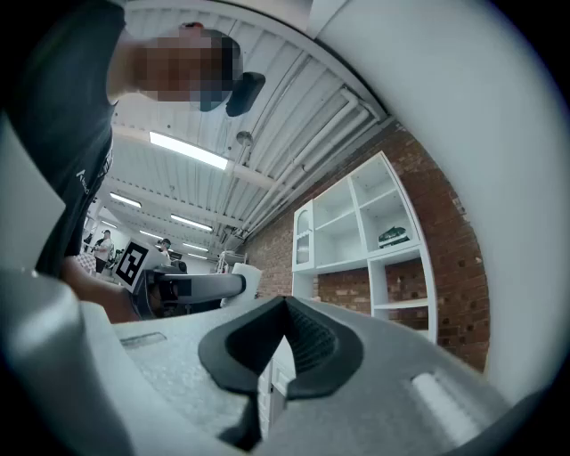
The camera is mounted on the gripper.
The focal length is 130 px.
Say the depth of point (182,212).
3.30 metres.
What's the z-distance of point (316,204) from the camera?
1.28 metres.
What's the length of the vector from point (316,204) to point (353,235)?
0.45 metres.
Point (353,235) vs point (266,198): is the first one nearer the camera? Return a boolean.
True
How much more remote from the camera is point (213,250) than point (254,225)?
1.26 metres.
